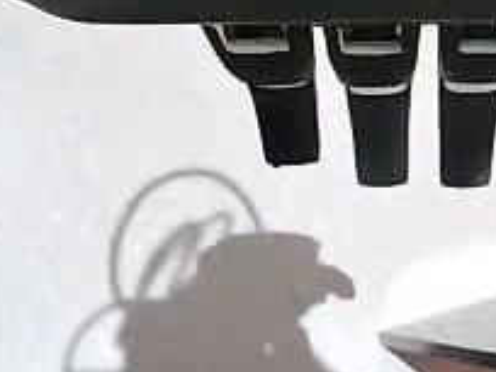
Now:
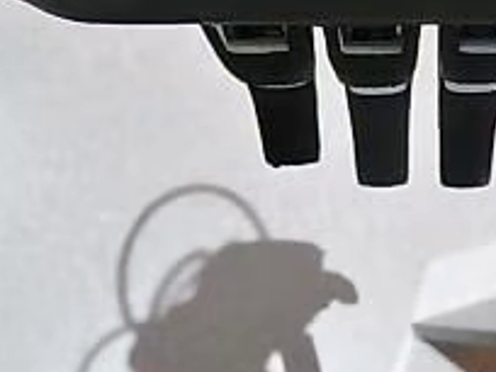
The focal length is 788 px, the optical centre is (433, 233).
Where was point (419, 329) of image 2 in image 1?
[385, 339]
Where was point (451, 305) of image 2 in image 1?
[418, 316]
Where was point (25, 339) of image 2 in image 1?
out of view
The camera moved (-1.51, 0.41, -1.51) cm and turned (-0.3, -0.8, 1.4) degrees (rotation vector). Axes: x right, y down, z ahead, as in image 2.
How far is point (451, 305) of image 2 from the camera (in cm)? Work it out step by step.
Same point in image 1: (418, 316)
Lens distortion: small
Without the rotation = (418, 316) rotated by (0.3, 0.8, -1.4) degrees = (431, 312)
Shift in x = 431 - 451 = -20 px
Pixels from centre = 431 - 433 = -2 px
Depth = (focal length · move right - pixels from centre · move ahead) / shift = (788 · (-1.51) - (-2) · (-1.51)) / (-20) = (-1189.88 - 3.02) / (-20) = -1192.9 / (-20) = 59.6 cm
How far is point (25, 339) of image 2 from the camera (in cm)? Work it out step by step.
Same point in image 1: out of view, so can't triangulate
Depth ≈ 54.3 cm
